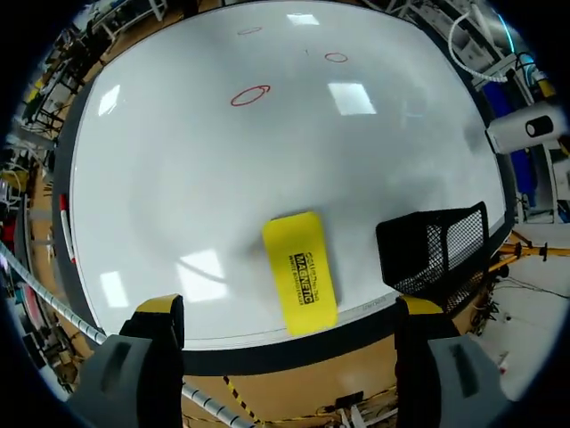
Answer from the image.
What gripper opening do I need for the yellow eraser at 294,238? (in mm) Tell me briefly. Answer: The estimated width of the yellow eraser at 294,238 is 46 millimeters.
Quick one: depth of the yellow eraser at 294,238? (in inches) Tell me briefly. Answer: The distance from the camera to the yellow eraser at 294,238 is 6.0 inches.
